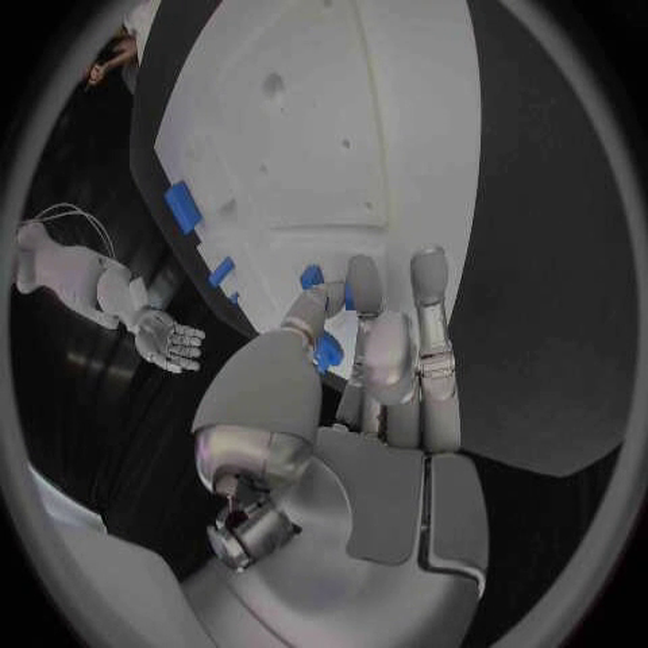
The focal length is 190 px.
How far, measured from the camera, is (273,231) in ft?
0.53

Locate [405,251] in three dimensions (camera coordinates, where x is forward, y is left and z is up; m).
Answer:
(0.109, -0.052, 0.038)

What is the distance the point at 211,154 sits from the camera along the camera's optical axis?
121mm

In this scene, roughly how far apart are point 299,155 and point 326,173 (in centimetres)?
2.0

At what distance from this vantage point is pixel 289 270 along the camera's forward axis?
0.19 m

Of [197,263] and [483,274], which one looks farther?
[197,263]

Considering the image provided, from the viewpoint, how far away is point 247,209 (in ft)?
0.53

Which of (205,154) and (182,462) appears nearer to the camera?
(205,154)

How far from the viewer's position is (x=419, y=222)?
0.09 meters

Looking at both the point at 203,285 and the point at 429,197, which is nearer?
the point at 429,197

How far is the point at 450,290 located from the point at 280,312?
0.749 feet

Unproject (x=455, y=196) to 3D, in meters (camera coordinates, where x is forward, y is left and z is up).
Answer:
(0.071, -0.067, 0.053)

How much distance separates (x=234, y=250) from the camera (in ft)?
0.69

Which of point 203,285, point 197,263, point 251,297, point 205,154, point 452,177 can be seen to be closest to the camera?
point 452,177

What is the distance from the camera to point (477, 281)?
0.306 feet

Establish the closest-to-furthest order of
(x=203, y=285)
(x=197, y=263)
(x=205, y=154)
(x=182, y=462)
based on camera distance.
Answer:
(x=205, y=154) < (x=197, y=263) < (x=203, y=285) < (x=182, y=462)

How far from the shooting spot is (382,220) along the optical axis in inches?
3.81

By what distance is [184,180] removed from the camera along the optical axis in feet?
0.59

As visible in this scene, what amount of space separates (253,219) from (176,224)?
343 millimetres

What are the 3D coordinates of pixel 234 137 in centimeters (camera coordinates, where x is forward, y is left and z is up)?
(10.5, 7.4, 12.1)

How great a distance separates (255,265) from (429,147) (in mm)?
213

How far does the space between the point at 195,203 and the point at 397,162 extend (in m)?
0.27

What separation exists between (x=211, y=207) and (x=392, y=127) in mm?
177
